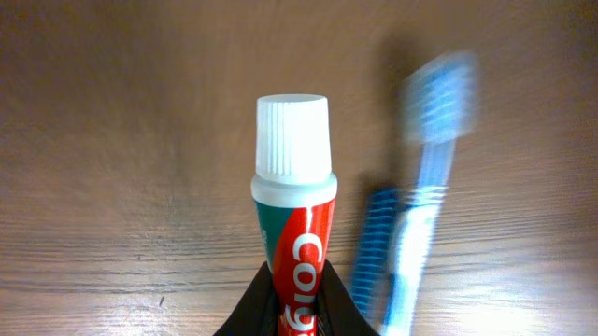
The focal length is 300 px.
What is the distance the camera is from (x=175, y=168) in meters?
0.159

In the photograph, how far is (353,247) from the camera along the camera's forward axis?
165 millimetres

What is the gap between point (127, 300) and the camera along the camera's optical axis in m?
0.170

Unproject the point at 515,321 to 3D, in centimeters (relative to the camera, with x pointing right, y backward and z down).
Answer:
(12.3, -17.1, 8.8)

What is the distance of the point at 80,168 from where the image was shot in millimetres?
160

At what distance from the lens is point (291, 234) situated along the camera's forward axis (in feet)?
0.238

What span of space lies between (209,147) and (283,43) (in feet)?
0.212

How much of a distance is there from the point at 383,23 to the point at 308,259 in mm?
125

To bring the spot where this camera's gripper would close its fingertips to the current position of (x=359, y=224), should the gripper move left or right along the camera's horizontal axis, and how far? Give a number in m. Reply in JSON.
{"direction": "right", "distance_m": 0.033}

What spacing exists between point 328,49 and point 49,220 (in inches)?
6.88

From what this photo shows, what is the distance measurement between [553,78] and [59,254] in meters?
0.278

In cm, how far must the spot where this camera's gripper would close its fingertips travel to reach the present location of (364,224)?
7.7

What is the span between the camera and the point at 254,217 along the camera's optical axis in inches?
6.41

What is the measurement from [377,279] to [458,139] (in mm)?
87

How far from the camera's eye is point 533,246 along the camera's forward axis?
0.165 meters

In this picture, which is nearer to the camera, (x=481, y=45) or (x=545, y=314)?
(x=481, y=45)

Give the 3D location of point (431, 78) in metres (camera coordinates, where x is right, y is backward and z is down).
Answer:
(0.066, -0.152, -0.045)

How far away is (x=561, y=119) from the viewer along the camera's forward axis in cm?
15.4

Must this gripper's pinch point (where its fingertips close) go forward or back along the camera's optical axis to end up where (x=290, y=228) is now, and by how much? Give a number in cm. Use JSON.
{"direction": "back", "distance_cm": 2.3}

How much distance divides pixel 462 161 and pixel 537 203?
0.157 feet

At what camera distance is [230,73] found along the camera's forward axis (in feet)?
0.499

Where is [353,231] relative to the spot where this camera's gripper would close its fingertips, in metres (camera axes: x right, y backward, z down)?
(0.030, -0.068, 0.000)

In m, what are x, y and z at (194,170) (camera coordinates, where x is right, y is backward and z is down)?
(-0.055, -0.159, 0.001)
